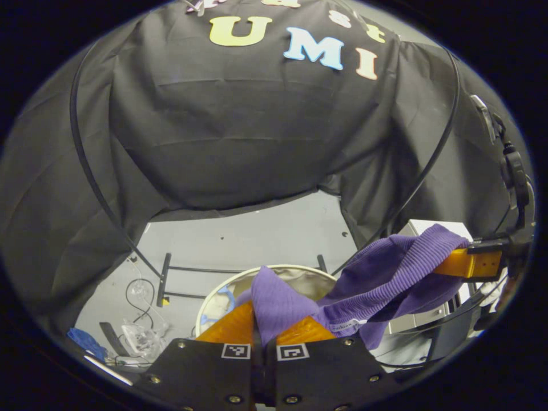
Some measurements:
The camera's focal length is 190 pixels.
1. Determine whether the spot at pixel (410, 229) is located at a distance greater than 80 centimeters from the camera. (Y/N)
N.
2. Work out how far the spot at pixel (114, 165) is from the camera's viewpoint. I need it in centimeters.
Around 61.2 centimeters.
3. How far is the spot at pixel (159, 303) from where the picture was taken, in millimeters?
Around 535 millimeters.
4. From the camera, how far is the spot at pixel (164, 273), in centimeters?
Around 65.7 centimeters.
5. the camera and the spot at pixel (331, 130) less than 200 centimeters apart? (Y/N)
Y.
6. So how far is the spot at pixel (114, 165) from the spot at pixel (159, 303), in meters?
Around 0.767 meters.
